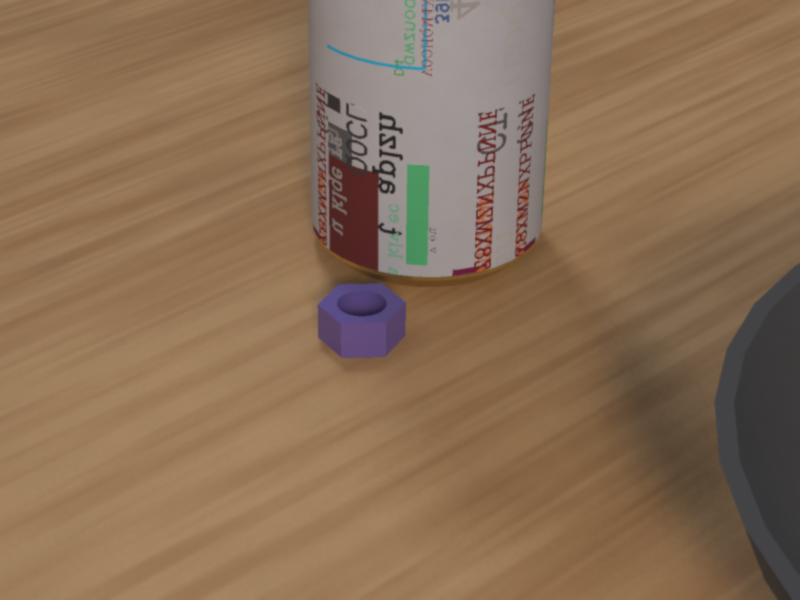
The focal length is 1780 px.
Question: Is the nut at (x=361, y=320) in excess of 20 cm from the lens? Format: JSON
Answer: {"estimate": true}

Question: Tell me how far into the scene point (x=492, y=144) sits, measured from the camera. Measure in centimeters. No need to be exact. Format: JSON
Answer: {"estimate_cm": 38}

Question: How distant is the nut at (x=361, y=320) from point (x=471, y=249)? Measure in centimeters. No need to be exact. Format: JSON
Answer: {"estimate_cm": 3}

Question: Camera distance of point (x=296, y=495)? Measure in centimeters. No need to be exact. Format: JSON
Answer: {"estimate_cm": 33}

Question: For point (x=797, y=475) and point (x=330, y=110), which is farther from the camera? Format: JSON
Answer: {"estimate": "point (x=330, y=110)"}

